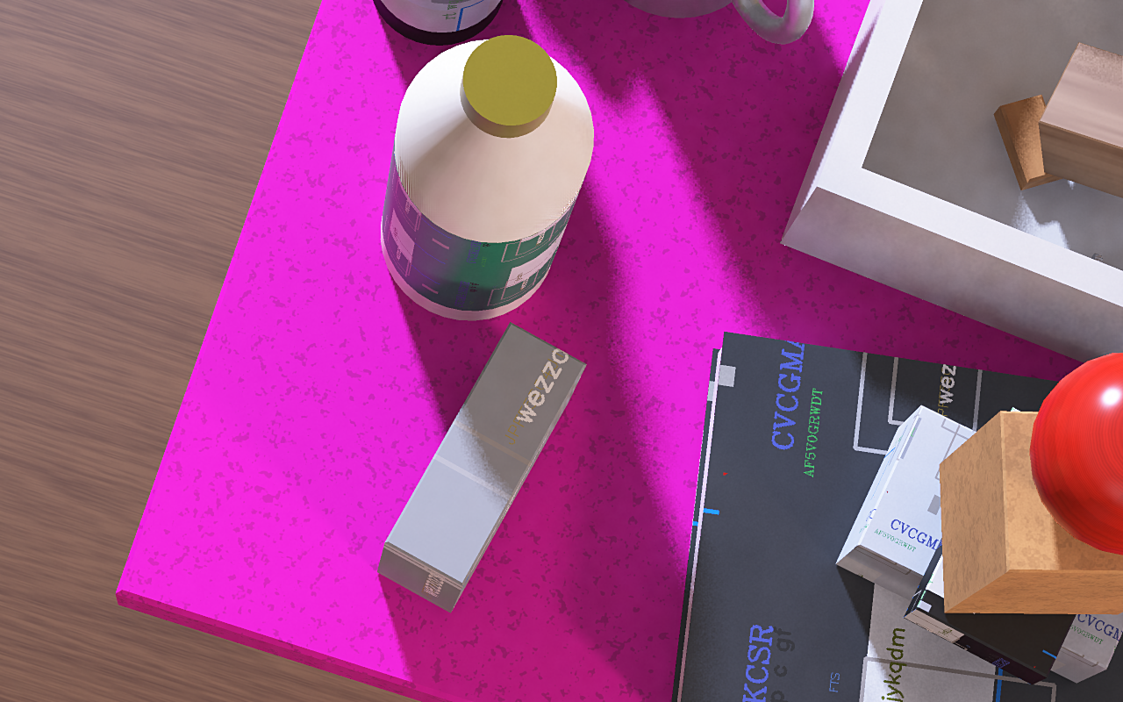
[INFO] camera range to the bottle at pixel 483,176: 96.4 centimetres
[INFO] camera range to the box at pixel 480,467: 102.5 centimetres
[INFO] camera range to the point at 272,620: 106.9 centimetres
